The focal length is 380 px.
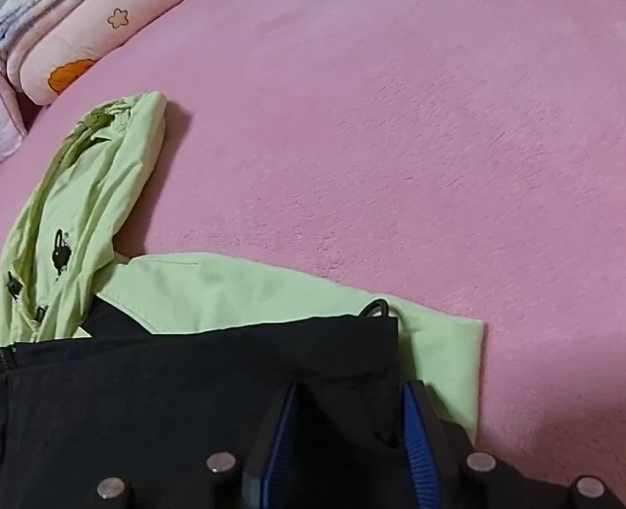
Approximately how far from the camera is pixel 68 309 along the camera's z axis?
20.2cm

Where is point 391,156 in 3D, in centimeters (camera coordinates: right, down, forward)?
(3.6, -4.6, 16.8)

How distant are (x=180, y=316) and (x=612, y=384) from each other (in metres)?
0.182

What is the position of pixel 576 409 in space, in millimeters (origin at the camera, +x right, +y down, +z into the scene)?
(86, 49, 92)

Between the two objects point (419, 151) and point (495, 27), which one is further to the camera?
point (495, 27)

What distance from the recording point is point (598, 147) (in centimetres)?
12.2

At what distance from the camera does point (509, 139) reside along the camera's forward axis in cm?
14.5

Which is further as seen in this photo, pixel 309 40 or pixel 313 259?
pixel 309 40

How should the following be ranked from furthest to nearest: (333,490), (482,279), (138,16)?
(138,16) → (482,279) → (333,490)

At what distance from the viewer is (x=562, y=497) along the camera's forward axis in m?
0.056

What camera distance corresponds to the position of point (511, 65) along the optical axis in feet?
0.558

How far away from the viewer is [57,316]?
0.681 ft

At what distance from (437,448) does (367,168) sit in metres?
0.127

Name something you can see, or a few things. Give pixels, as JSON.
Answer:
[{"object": "quilts", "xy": [96, 11]}]

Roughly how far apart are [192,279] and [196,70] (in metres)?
0.299

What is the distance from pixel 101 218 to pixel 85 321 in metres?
0.067

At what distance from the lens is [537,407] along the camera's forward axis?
3.87 inches

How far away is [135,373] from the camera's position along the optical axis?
0.159m
